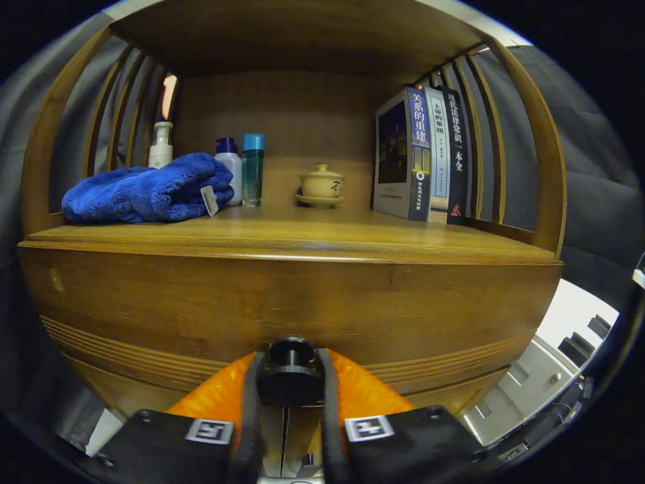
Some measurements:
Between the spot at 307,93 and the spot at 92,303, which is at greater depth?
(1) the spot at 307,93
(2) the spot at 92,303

(1)

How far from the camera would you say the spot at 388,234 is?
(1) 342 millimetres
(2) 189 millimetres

(2)

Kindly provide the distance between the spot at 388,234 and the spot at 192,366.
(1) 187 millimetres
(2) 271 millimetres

(1)

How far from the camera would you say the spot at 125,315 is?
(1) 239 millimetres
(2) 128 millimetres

(2)

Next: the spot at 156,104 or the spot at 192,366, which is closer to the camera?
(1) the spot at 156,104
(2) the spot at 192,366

(2)

